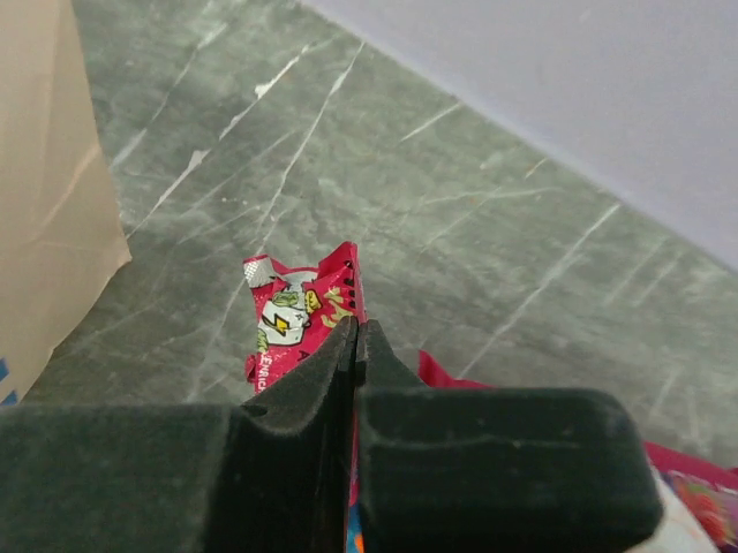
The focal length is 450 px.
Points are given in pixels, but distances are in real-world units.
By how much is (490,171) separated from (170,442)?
342 millimetres

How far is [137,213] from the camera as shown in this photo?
0.281 metres

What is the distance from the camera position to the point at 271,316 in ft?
0.604

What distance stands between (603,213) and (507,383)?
16.2cm

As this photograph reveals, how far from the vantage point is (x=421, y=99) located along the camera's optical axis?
0.355 metres

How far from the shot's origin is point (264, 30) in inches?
13.63

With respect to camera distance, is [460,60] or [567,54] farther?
[460,60]

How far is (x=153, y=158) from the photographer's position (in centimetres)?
29.5

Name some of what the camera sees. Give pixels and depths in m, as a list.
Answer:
- shiny pink-red snack (294, 318): 0.181 m

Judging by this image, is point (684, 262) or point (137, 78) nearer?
point (137, 78)

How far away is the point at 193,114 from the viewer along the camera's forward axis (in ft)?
1.020

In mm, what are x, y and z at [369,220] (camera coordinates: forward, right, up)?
(312, -6, 36)

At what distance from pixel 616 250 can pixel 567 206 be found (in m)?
0.050

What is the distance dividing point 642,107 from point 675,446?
228mm

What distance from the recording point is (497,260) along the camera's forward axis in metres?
0.322

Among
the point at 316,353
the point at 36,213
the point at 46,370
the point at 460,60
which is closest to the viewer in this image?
the point at 316,353

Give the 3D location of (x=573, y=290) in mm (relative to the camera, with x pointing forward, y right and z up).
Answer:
(327, 142, -13)

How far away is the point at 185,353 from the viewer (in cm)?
26.0
